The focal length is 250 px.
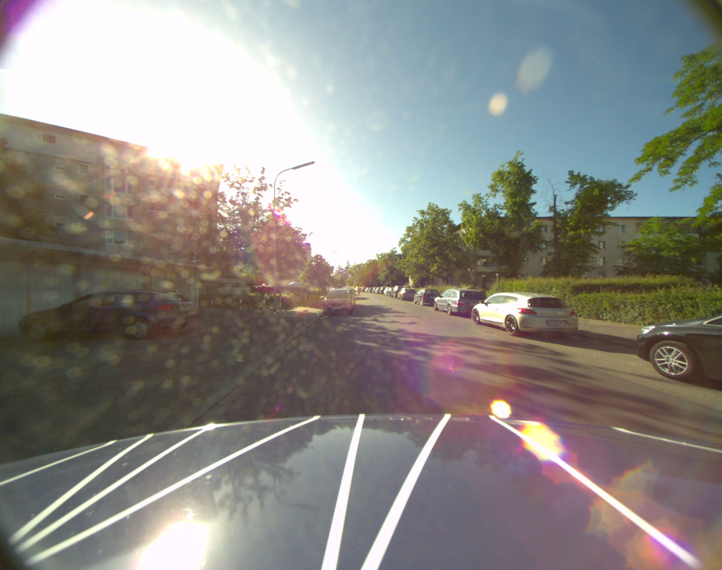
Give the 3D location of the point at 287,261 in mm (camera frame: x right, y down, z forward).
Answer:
(-8978, -3130, 30149)

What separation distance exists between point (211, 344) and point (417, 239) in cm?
4461

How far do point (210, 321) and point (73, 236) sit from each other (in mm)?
24785

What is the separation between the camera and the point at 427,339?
7.86 m

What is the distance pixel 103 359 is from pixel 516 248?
41.4 meters

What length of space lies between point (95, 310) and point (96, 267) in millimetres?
4160

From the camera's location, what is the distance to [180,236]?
28.7 m

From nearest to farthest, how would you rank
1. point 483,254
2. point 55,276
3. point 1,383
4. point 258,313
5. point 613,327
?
point 1,383 → point 55,276 → point 613,327 → point 258,313 → point 483,254

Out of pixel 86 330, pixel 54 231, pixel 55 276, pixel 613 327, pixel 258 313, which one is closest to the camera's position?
pixel 86 330

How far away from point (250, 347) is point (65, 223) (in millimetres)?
31237

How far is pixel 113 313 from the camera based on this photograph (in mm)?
6982

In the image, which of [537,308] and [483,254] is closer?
[537,308]

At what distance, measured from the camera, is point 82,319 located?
6970 mm

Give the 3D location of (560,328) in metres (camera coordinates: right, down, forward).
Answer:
(5.52, 1.13, 7.09)

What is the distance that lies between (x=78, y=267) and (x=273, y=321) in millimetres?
7024

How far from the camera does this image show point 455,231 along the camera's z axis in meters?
51.4

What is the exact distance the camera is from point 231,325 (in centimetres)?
1070

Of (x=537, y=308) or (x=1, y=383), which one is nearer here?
(x=1, y=383)

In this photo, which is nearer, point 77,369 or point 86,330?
point 77,369

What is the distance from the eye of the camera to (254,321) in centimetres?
1183

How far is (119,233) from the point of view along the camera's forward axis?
90.5 feet

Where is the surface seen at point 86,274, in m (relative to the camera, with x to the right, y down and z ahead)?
(-10.19, -0.49, 9.36)

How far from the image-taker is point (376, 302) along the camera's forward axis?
2572cm
